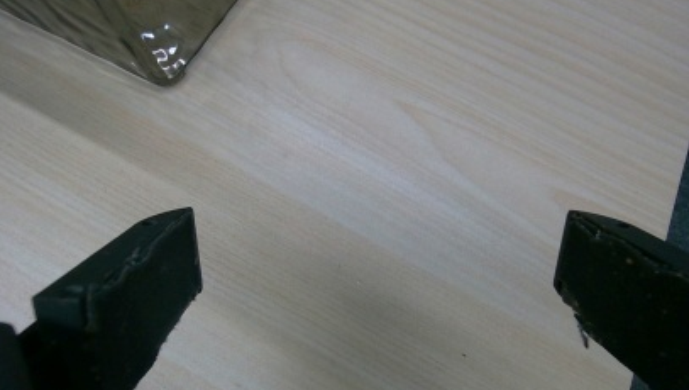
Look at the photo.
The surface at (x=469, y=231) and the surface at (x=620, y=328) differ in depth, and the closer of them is the surface at (x=620, y=328).
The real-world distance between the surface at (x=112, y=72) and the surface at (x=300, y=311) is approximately 14.9 cm.
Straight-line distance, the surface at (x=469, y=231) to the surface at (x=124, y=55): 18.1 cm.
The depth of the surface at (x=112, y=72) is 18.2 cm.
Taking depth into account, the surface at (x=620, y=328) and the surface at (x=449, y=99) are 14.3 cm apart.
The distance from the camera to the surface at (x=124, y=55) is 17.1 cm.
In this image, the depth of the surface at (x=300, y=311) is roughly 15.7 cm.
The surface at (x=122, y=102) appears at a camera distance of 17.8 cm.
